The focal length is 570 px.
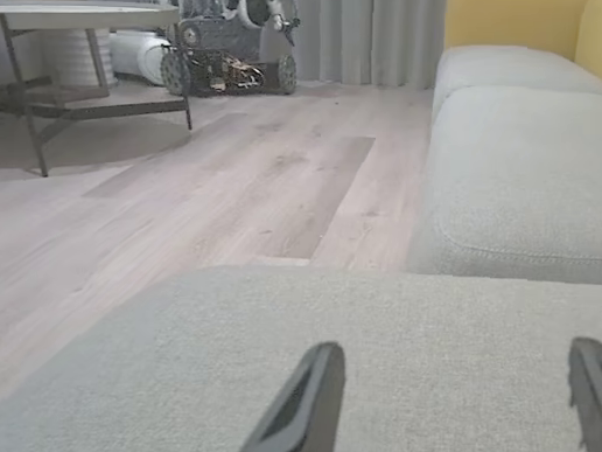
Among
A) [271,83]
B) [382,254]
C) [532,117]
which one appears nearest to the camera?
[532,117]

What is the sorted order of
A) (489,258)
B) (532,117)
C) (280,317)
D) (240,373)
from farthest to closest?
1. (532,117)
2. (489,258)
3. (280,317)
4. (240,373)

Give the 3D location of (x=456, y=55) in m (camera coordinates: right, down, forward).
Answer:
(0.624, -0.692, 2.326)

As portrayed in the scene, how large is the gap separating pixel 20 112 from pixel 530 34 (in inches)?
86.46

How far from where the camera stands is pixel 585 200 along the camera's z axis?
0.661 metres

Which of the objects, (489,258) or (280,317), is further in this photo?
(489,258)

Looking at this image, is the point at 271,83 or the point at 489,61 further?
the point at 271,83

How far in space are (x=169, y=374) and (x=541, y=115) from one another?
100.6 cm

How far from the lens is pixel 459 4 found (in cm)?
277.6

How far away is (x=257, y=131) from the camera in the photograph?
2.564 metres

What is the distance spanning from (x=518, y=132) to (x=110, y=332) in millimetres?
785

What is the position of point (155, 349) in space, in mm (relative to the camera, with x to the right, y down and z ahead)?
(-94, 83, 405)

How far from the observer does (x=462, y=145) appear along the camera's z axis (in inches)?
38.26

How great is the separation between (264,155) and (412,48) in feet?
6.116

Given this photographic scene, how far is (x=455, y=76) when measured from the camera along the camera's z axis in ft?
6.155

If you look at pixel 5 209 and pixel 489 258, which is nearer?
pixel 489 258

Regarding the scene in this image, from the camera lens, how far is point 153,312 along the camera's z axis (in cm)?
46.2

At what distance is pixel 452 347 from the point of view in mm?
361

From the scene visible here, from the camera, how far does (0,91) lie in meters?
2.679

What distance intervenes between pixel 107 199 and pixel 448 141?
1.105m

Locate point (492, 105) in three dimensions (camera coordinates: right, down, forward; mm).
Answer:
(410, -265, 1219)

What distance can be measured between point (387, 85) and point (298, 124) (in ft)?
4.139

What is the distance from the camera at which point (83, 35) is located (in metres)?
3.181
